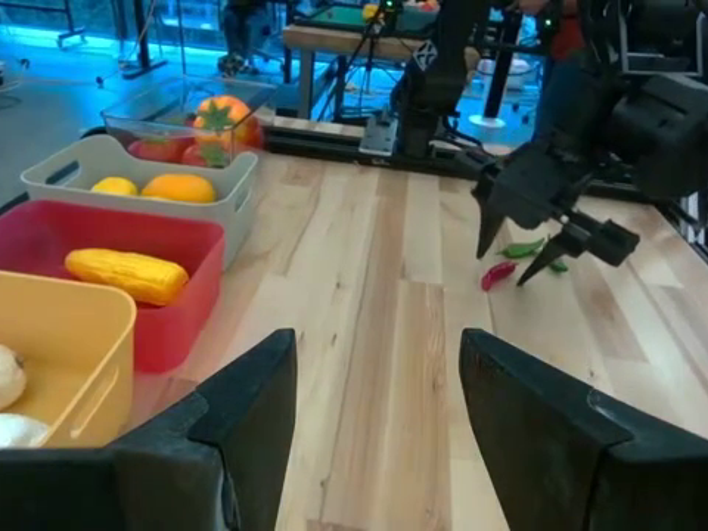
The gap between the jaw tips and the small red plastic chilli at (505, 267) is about 425 mm.
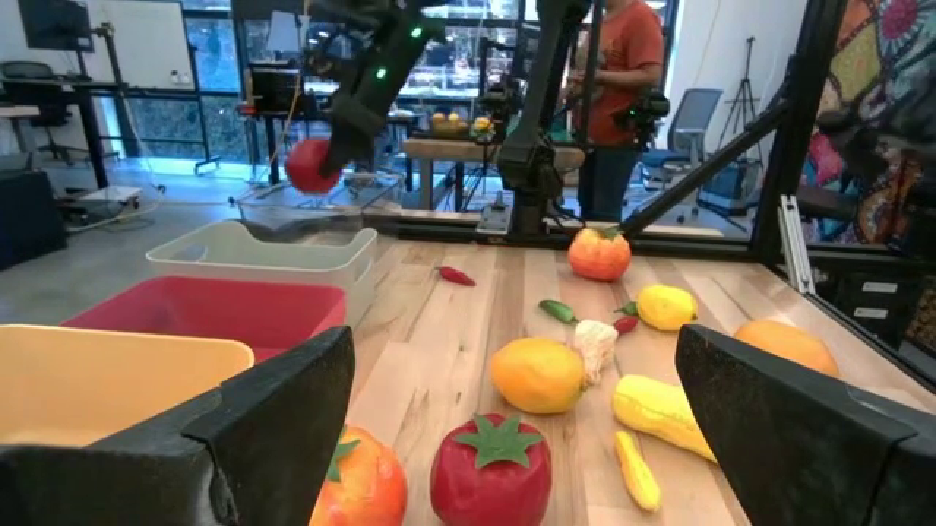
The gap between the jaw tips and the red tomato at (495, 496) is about 152 mm.
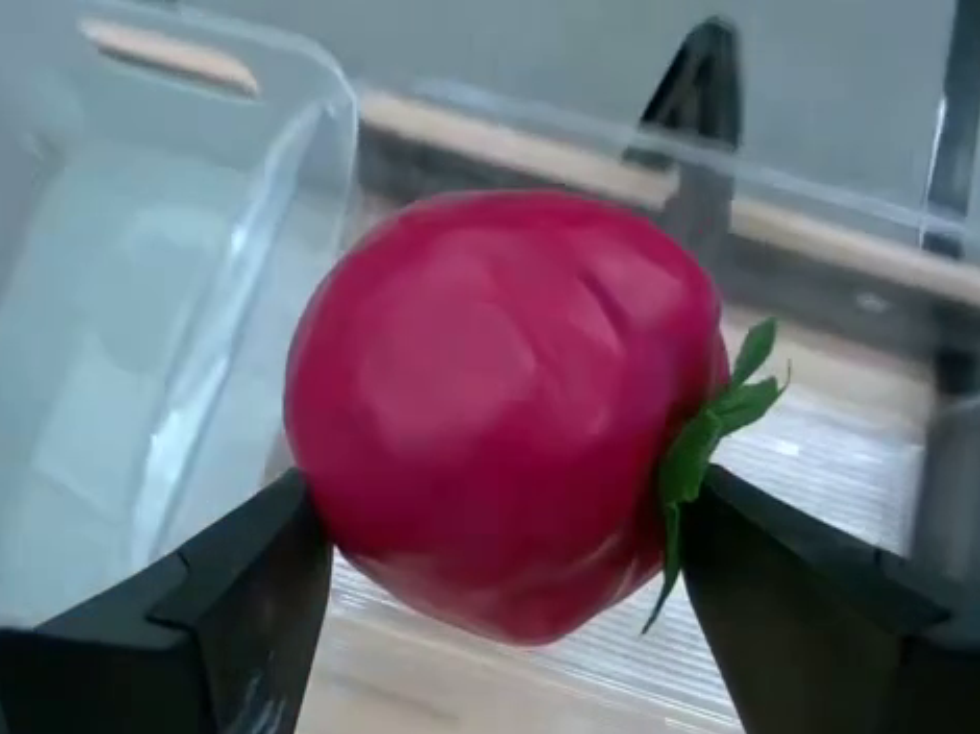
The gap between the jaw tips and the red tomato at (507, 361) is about 37 mm.
